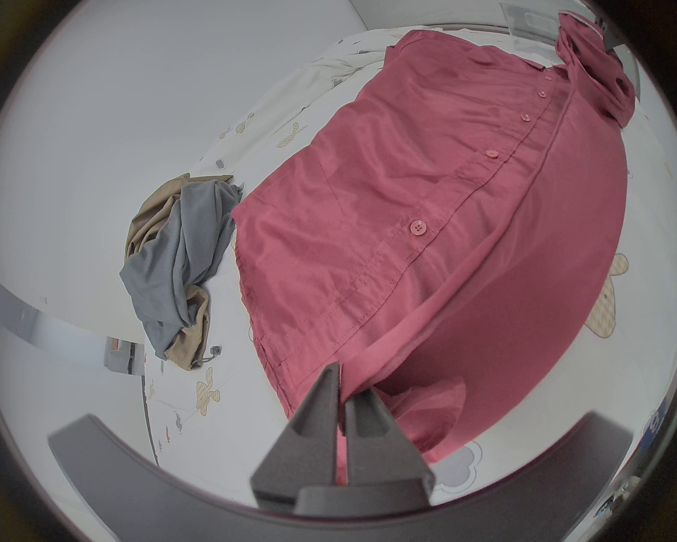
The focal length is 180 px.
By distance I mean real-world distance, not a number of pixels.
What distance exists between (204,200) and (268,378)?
11.77 inches

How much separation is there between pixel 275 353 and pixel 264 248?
12.0 centimetres

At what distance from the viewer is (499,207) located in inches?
3.93

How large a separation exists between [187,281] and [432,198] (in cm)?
33.3

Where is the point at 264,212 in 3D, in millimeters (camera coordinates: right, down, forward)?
(-100, -79, 231)

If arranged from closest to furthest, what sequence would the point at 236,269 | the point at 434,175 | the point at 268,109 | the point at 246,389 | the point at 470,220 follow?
the point at 470,220
the point at 434,175
the point at 246,389
the point at 236,269
the point at 268,109

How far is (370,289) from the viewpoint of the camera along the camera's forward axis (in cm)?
12.8

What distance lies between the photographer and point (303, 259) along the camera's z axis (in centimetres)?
17.2

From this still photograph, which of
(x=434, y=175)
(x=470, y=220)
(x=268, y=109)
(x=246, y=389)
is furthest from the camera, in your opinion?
(x=268, y=109)

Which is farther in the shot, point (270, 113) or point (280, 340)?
point (270, 113)

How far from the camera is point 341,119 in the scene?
0.652 feet

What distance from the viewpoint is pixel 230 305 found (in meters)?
0.217

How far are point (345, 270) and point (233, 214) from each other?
219 millimetres

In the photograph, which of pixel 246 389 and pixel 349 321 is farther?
pixel 246 389

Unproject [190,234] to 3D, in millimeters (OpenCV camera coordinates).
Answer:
(-232, -58, 236)

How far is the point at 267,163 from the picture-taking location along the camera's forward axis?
0.346 metres

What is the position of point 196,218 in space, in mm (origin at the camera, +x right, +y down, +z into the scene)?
(-230, -87, 246)

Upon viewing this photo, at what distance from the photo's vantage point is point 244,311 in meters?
0.195

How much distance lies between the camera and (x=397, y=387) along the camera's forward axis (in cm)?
10.7

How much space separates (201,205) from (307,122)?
0.968 feet

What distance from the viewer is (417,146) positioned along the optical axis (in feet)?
0.496

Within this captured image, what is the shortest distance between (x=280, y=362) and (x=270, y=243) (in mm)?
131

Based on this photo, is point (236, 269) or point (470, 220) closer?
point (470, 220)
